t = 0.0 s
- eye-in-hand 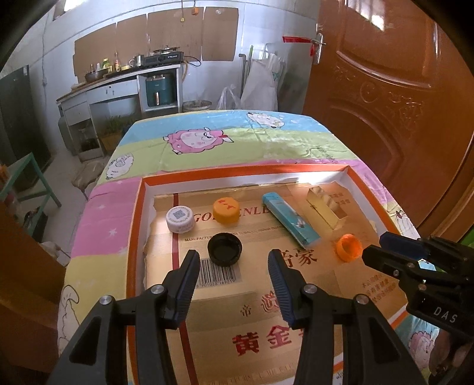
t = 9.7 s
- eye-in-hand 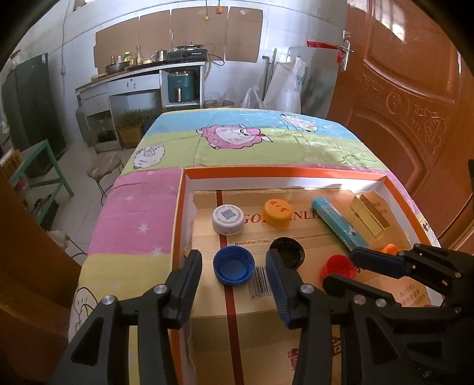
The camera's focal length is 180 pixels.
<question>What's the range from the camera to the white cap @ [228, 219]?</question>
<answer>Approximately 6.3 inches.</answer>
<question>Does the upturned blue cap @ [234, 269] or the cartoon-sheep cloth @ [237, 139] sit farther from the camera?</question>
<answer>The farther one is the cartoon-sheep cloth.</answer>
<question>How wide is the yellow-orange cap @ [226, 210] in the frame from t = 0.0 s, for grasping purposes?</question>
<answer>Around 1.1 inches across.</answer>
